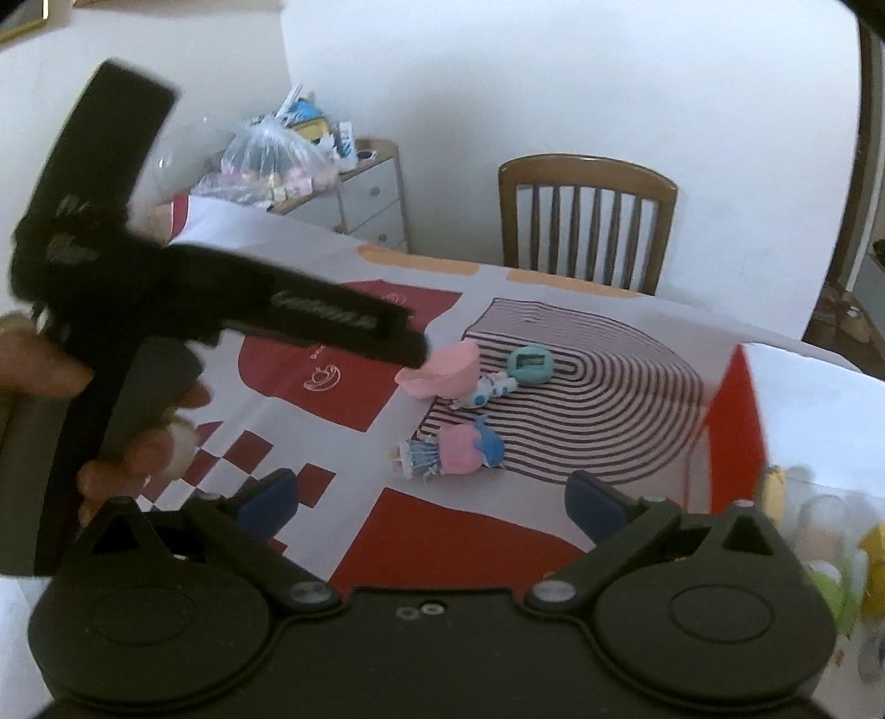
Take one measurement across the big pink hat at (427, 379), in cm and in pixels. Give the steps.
Actual size ≈ 6.8 cm
Edges: (399, 388), (479, 363)
Apparent size = √((479 − 399)² + (388 − 363)²) = 84 px
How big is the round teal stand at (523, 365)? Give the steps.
Actual size ≈ 4.0 cm
Edges: (506, 365), (554, 365)
Apparent size = 554 − 506 = 48 px
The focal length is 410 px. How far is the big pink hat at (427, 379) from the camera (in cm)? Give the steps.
Depth = focal length × actual size ÷ apparent size = 410 × 6.8 ÷ 84 = 33.2 cm
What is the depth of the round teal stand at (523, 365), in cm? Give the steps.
Depth = focal length × actual size ÷ apparent size = 410 × 4.0 ÷ 48 = 34.2 cm
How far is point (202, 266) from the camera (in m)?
0.103
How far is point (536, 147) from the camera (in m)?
0.909
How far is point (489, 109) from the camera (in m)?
0.886
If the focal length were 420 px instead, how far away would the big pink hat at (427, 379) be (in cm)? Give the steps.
Depth = focal length × actual size ÷ apparent size = 420 × 6.8 ÷ 84 = 34.0 cm
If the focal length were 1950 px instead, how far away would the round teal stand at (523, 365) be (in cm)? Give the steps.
Depth = focal length × actual size ÷ apparent size = 1950 × 4.0 ÷ 48 = 162.5 cm
